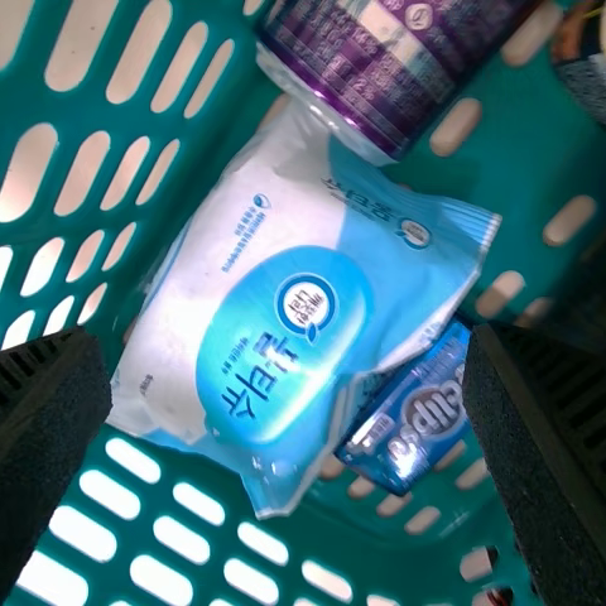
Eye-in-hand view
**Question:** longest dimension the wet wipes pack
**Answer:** 4.7 in

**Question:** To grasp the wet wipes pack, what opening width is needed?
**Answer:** 3.3 in

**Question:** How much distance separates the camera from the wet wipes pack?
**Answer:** 6.2 in

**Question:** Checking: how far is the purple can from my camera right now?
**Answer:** 4.9 in

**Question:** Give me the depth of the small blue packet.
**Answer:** 7.6 in

